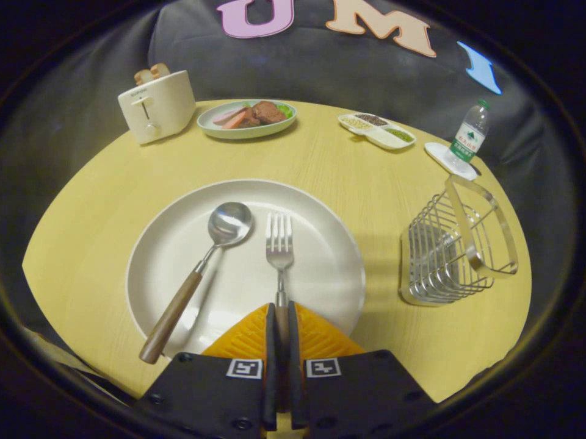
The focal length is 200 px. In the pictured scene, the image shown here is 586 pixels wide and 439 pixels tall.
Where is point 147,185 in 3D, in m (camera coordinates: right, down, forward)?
(-0.228, -0.065, 0.251)

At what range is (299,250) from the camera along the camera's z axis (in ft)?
0.619

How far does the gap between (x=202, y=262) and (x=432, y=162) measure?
46.3 cm

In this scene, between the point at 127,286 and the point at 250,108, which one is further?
the point at 250,108

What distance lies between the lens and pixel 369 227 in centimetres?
22.3

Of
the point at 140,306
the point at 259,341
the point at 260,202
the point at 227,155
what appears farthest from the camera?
the point at 227,155

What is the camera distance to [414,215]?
241 millimetres

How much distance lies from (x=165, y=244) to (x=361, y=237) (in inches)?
8.28

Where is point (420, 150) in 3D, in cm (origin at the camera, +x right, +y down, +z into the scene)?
(29.5, -18.6, 36.8)

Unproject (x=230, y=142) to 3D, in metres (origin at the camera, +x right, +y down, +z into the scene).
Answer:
(-0.111, -0.161, 0.327)

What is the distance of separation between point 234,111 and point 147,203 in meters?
0.313

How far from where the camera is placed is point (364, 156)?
32.1 centimetres

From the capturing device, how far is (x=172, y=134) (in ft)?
1.108

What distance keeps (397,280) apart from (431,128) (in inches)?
25.72

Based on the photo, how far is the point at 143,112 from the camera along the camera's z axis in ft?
0.839

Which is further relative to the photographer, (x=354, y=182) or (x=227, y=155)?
(x=227, y=155)

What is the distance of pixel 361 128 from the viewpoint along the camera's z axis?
368 mm

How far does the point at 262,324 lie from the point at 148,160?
1.245 feet

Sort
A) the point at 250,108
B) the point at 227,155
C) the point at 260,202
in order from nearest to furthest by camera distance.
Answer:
the point at 260,202
the point at 227,155
the point at 250,108

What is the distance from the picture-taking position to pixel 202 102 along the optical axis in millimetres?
515

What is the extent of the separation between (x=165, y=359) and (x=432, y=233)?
282 millimetres

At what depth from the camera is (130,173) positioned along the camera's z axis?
10.70 inches

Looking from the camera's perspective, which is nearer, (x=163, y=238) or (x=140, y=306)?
(x=140, y=306)
